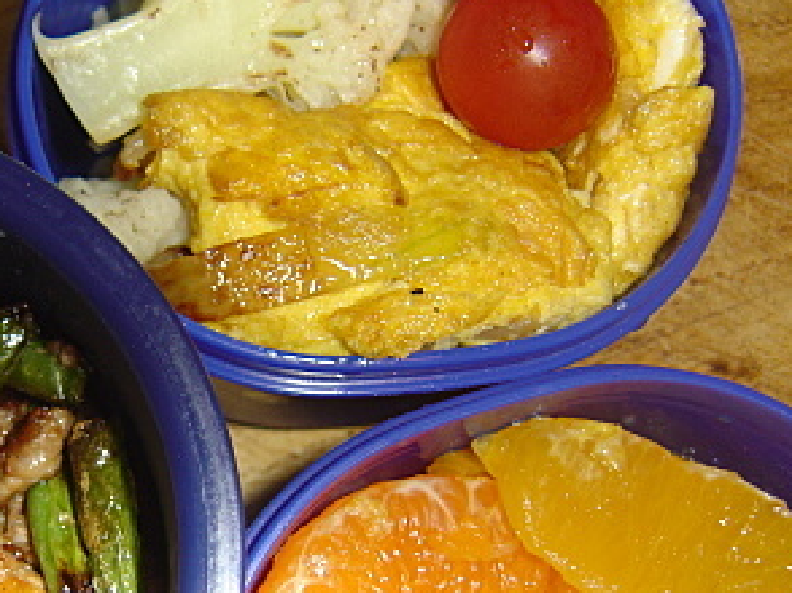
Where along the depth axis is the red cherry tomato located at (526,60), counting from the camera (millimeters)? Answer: approximately 296 millimetres
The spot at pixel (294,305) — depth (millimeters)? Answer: approximately 295 millimetres
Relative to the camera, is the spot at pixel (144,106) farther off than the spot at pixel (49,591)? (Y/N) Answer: Y
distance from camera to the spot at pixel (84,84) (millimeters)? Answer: approximately 304 millimetres
